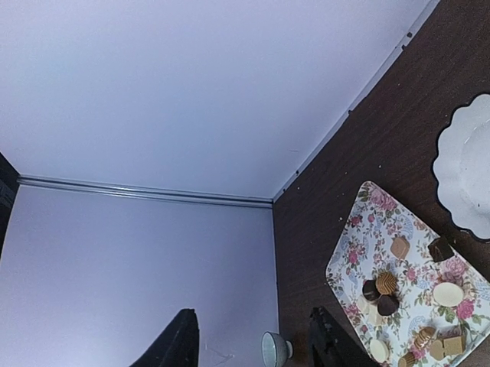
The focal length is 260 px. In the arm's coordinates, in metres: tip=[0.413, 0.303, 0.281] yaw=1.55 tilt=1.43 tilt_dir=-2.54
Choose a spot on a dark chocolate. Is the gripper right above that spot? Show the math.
Dark chocolate: at (388, 303)
Spot straight below the gripper: right of the picture
Error right in the picture ≈ -0.183 m
Error up in the picture ≈ 0.001 m
Picture right, in the arm's axes = (cos(yaw), sin(yaw)) = (cos(1.55), sin(1.55)) = (0.021, 1.000)
Picture up, in the arm's axes = (-sin(yaw), cos(yaw)) = (-1.000, 0.021)
Move = error right × picture right + error up × picture up = -0.183 × (0.021, 1.000) + 0.001 × (-1.000, 0.021) = (-0.005, -0.183) m
Target = tip + move = (0.413, 0.303) + (-0.005, -0.183) = (0.408, 0.120) m
Length of the move = √((-0.005)² + (-0.183)²) = 0.183 m
Lined up (within 0.02 m)? 0.183 ≥ 0.02, so no
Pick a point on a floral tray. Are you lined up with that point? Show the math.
Floral tray: at (378, 218)
Spot straight below the gripper: right of the picture
Error right in the picture ≈ -0.188 m
Error up in the picture ≈ 0.134 m
Picture right, in the arm's axes = (cos(yaw), sin(yaw)) = (cos(1.55), sin(1.55)) = (0.021, 1.000)
Picture up, in the arm's axes = (-sin(yaw), cos(yaw)) = (-1.000, 0.021)
Move = error right × picture right + error up × picture up = -0.188 × (0.021, 1.000) + 0.134 × (-1.000, 0.021) = (-0.138, -0.185) m
Target = tip + move = (0.413, 0.303) + (-0.138, -0.185) = (0.275, 0.118) m
Length of the move = √((-0.138)² + (-0.185)²) = 0.231 m
Lined up (within 0.02 m)? 0.231 ≥ 0.02, so no
